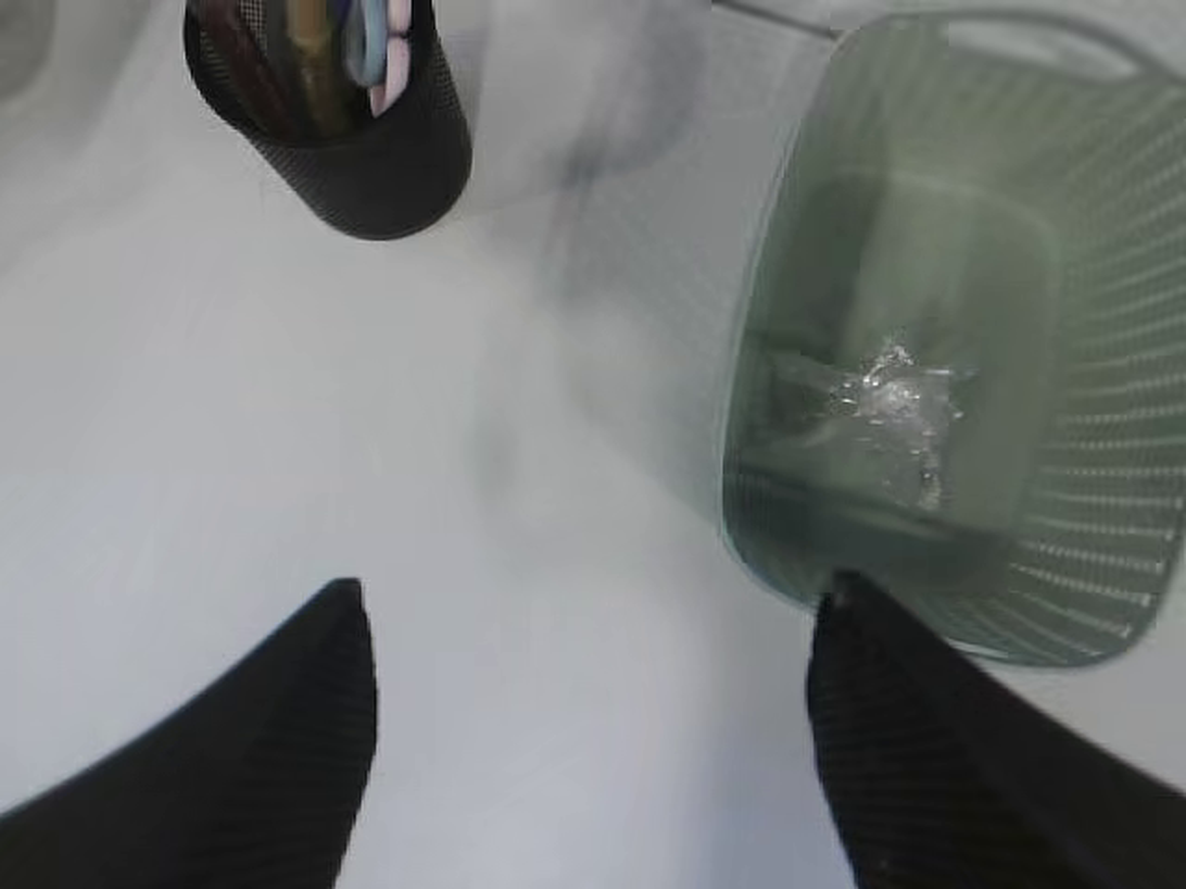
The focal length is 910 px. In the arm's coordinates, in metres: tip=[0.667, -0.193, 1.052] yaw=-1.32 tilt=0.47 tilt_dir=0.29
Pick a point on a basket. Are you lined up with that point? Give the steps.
Basket: pixel (779, 463)
Going straight down, the gripper lands at: (589, 494)
Error right in the image ≈ 0.077 m
Error up in the image ≈ 0.012 m
Image right, in the arm's axes = (cos(yaw), sin(yaw)) = (cos(-1.32), sin(-1.32)) = (0.248, -0.969)
Image up, in the arm's axes = (-sin(yaw), cos(yaw)) = (0.969, 0.248)
Move = error right × image right + error up × image up = 0.077 × (0.248, -0.969) + 0.012 × (0.969, 0.248) = (0.031, -0.072) m
New position = tip + move = (0.667, -0.193) + (0.031, -0.072) = (0.698, -0.265) m
Length of the move = √(0.031² + (-0.072)²) = 0.078 m
Lined up (within 0.02 m)? 0.078 ≥ 0.02, so no
